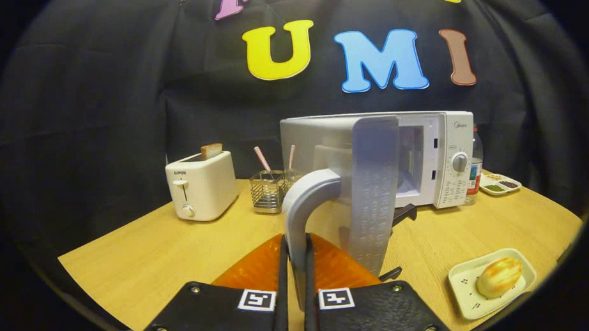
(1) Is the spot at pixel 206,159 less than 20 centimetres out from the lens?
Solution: No.
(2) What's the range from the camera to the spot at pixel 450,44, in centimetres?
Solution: Estimated at 53.6 centimetres.
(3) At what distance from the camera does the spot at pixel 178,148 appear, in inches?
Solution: Approximately 35.7 inches.
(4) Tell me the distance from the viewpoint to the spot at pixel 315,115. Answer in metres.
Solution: About 0.758 metres from the camera.
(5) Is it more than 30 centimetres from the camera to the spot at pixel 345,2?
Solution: Yes.
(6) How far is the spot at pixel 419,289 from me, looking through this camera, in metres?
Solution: Somewhere near 0.201 metres.
